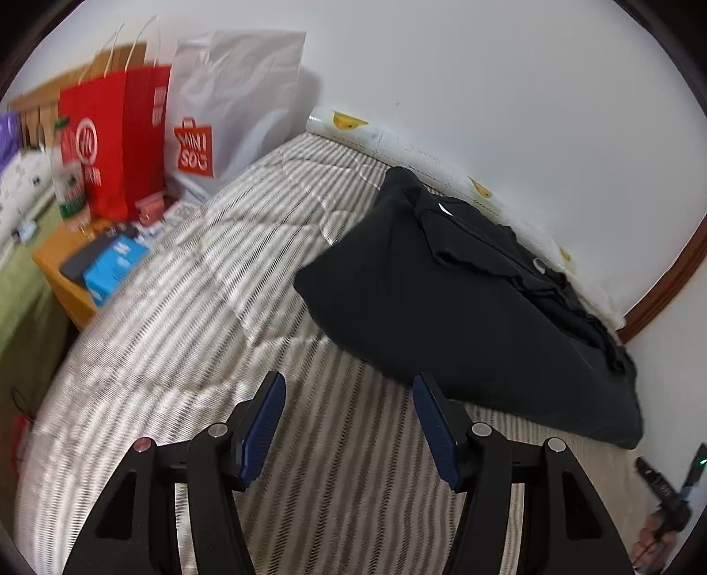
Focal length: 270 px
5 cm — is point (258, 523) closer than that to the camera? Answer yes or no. No
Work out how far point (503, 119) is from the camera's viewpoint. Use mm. Somewhere near 310 mm.
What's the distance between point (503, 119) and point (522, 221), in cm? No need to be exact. Straight line: 18 cm.
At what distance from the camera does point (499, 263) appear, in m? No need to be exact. 0.20 m from the camera.
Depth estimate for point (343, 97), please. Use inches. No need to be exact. It's 14 in away.
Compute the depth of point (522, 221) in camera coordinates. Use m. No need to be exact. Close to 0.39 m.
